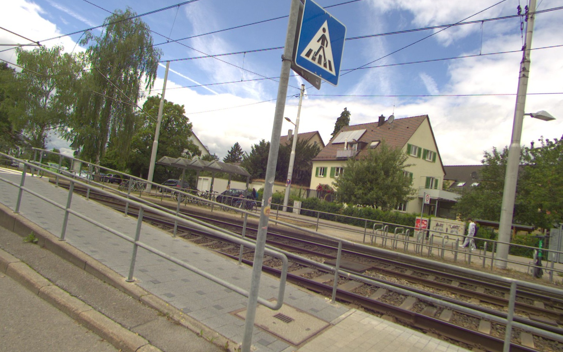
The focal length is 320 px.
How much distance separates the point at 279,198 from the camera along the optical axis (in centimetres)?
3038

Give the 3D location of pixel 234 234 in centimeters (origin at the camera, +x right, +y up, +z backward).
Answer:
(-168, -202, -1151)

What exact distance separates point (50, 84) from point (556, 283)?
143 ft

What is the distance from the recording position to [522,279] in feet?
29.9

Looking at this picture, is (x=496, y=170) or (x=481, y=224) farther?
(x=496, y=170)

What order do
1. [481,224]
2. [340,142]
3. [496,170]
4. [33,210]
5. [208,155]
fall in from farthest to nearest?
[208,155] > [340,142] > [496,170] > [481,224] > [33,210]

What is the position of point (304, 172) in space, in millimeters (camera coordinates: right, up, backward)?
(3552, 530, -50811)

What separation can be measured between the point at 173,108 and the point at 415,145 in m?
33.5

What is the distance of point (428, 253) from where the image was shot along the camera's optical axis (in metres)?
12.2

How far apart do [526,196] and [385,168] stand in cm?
1018

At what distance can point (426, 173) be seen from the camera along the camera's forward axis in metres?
35.2

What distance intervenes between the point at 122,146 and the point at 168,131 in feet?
65.5

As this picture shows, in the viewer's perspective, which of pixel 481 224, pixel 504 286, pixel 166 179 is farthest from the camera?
pixel 166 179

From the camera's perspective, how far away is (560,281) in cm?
1009

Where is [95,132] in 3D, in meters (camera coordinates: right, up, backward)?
(-14.73, 3.33, -25.62)

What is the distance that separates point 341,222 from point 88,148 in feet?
70.3

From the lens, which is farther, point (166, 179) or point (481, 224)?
point (166, 179)

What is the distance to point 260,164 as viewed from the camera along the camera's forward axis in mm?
43388

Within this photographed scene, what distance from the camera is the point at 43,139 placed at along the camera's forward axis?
32.5 meters

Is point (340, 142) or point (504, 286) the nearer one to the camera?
point (504, 286)

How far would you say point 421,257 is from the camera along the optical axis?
413 inches

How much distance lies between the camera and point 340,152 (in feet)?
125

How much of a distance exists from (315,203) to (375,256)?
689 inches
